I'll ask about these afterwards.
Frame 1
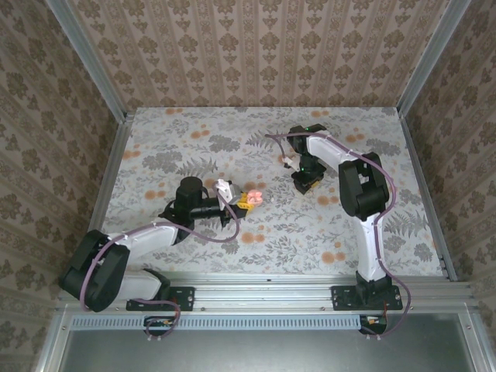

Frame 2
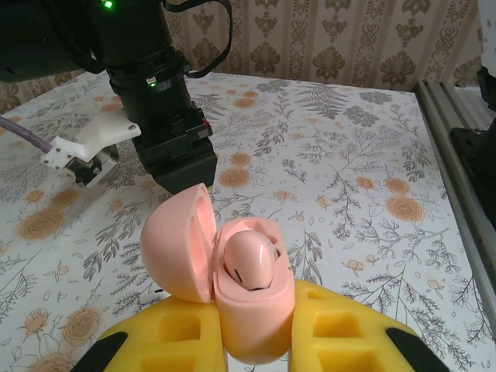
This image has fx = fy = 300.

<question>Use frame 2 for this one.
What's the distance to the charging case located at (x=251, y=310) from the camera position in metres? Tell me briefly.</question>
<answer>The distance between the lens and the charging case located at (x=251, y=310) is 0.07 m.</answer>
